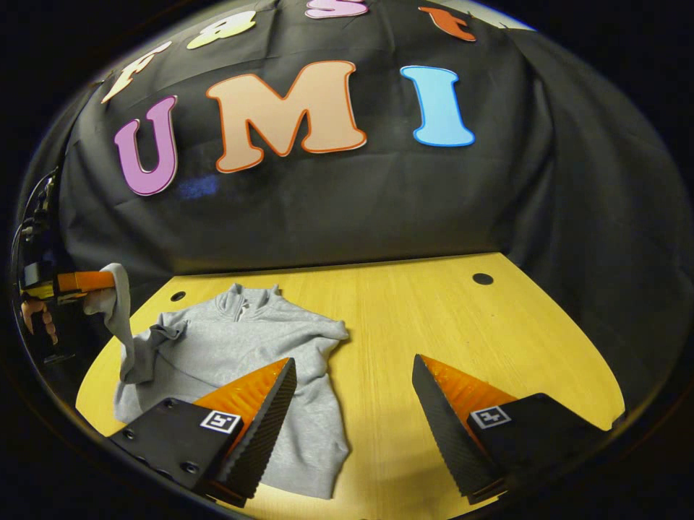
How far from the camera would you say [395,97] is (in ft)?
1.42

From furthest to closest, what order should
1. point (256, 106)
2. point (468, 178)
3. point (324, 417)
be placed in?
point (468, 178)
point (256, 106)
point (324, 417)

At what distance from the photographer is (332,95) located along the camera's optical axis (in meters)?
0.42

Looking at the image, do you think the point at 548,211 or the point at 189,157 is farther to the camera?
the point at 548,211

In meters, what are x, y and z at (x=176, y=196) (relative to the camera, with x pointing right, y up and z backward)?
(-0.490, 0.208, -0.508)

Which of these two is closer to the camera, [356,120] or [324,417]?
[324,417]

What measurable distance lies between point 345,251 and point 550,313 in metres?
0.54

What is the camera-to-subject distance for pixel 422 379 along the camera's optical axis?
122 millimetres

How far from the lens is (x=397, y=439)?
196 millimetres

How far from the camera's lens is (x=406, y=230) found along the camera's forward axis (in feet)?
1.93

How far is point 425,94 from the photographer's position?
42.7 centimetres

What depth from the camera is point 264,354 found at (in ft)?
1.09

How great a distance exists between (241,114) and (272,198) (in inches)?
10.77

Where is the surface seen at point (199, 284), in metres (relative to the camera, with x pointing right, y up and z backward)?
(-0.472, -0.086, -0.628)

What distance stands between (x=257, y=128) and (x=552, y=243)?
39.34 inches

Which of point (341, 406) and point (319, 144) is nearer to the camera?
point (341, 406)

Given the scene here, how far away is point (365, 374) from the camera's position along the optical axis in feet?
1.01

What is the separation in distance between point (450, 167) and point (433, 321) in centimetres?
42.8

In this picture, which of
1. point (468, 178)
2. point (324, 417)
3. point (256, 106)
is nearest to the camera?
point (324, 417)

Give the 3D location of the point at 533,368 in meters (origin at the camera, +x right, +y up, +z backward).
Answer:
(0.295, -0.194, -0.237)

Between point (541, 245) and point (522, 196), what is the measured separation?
0.22 metres

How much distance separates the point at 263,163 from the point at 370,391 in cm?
58.0

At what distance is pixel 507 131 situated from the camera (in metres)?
0.46
